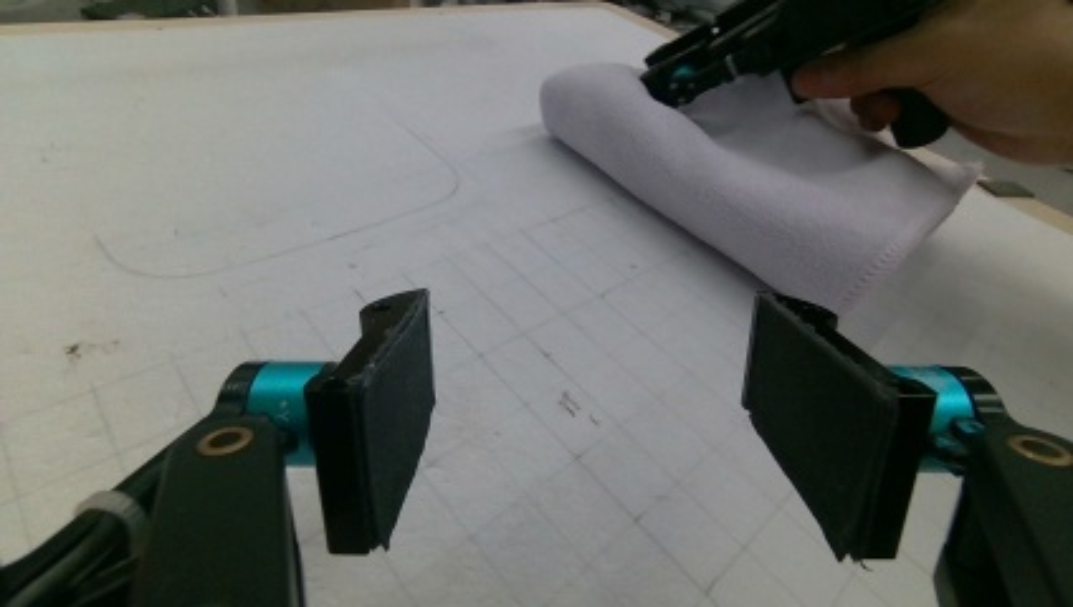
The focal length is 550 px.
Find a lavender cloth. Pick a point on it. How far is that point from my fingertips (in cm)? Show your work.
Where the fingertips would meet: pixel (587, 334), depth ≈ 11.2 cm
Lavender cloth: pixel (813, 203), depth ≈ 21.9 cm
Forward = object depth − fingertip depth = 21.9 − 11.2 = 10.7 cm
Right of the fingertips ≈ 10.1 cm
Down from the fingertips ≈ -4.6 cm
Distance = √(forward² + right² + down²) = √(10.7² + 10.1² + (-4.6)²) = 15.4 cm
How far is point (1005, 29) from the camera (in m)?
0.217
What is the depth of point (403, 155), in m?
0.269
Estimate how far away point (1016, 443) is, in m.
0.062
